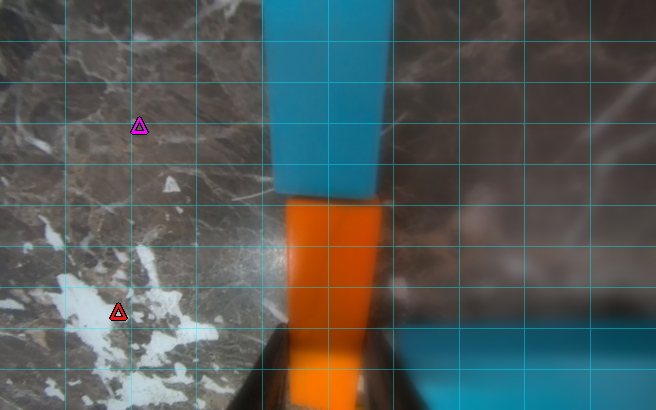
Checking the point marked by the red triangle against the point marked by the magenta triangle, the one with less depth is the point marked by the magenta triangle.
